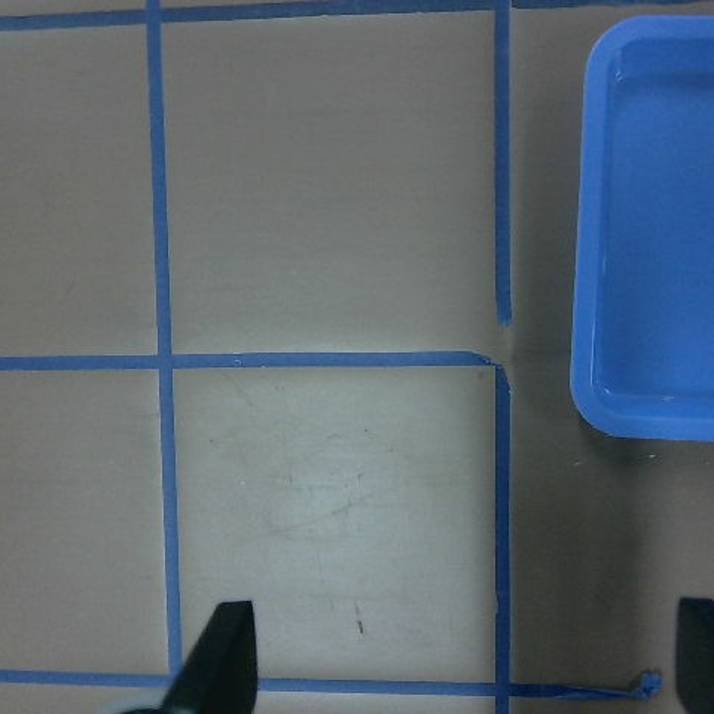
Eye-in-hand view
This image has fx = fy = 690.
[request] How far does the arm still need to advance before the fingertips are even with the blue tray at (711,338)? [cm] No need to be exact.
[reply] ~32cm
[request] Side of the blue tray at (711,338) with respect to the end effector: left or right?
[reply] right
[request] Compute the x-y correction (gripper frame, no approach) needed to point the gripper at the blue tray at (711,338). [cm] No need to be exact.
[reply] 19cm right, then 4cm up
